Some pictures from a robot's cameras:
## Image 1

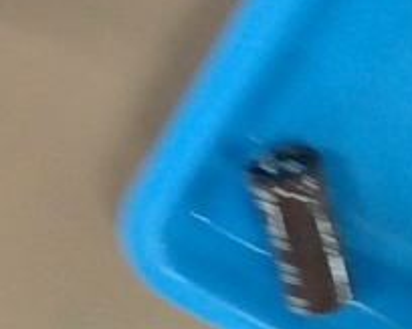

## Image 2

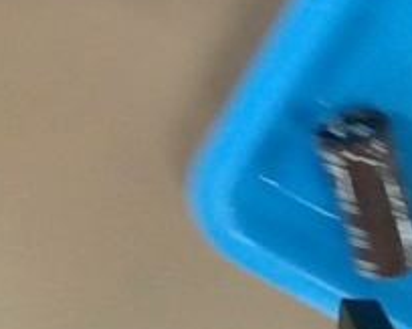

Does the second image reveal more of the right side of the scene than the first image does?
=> no
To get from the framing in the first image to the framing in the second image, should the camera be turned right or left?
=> left
